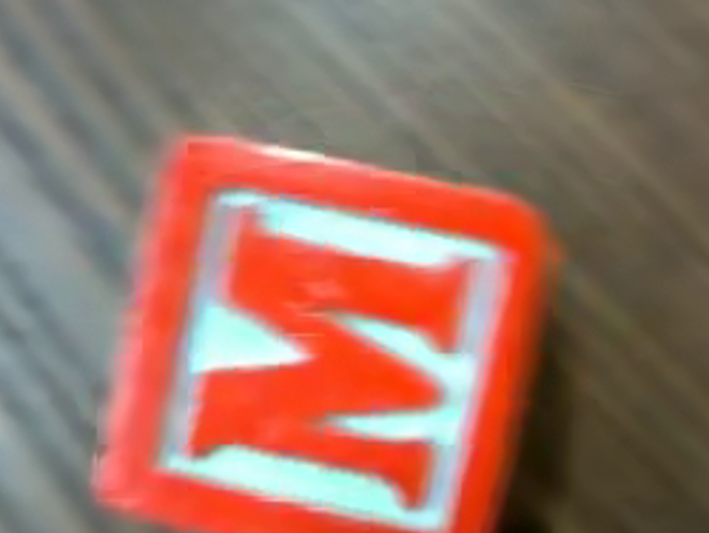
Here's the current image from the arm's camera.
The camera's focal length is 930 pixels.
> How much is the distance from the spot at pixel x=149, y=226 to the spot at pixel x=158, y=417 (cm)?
~3.5 centimeters
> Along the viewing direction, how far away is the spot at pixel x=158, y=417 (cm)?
~7.4 centimeters
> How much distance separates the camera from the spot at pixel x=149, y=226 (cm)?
~10.4 centimeters
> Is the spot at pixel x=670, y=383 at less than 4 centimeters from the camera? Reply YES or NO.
NO
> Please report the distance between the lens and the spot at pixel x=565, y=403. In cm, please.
~9.7 centimeters
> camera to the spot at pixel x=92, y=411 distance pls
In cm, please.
~10.5 centimeters
